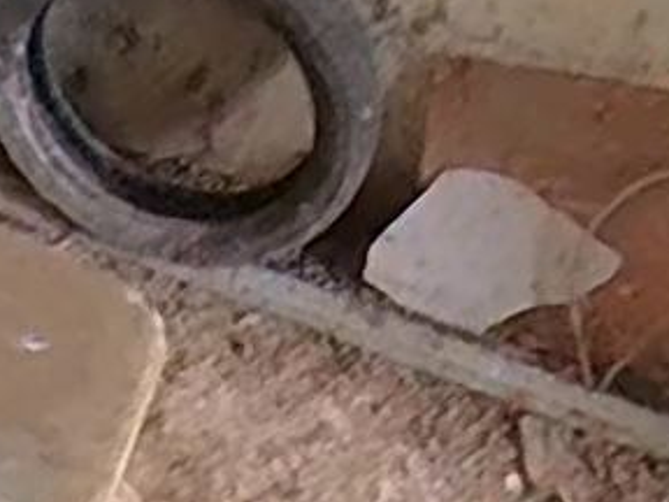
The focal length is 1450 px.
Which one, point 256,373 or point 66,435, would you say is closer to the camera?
point 66,435

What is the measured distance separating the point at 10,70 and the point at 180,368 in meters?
0.427

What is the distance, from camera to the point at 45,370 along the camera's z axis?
633 mm

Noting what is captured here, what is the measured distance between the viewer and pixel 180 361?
72.15 inches

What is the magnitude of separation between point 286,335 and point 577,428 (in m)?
0.380

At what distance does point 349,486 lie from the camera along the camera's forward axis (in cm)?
178.5

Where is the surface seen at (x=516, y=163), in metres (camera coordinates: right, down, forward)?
(0.217, -0.105, 1.785)

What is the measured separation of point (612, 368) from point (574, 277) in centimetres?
12.6

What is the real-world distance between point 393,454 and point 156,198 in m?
0.434

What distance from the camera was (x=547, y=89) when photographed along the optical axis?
1715mm

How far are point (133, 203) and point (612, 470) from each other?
0.685 metres

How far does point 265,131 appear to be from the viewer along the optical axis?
6.237 feet

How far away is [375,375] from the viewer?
1859 mm

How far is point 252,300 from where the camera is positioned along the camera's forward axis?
185.1cm

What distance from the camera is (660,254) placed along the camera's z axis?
179.3 centimetres

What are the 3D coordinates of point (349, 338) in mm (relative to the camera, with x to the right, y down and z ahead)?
(18, 111, 1867)

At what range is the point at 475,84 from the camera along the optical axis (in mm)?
1724

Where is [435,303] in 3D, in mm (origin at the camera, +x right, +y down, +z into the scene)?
(126, 66, 1865)

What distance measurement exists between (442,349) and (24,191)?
57.3cm

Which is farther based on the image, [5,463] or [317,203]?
[317,203]
